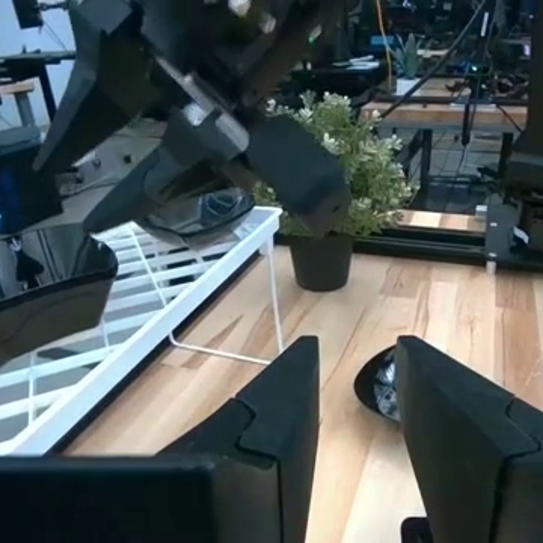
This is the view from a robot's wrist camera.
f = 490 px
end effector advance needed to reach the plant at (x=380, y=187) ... 41.8 centimeters.
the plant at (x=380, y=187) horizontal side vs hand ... Right.
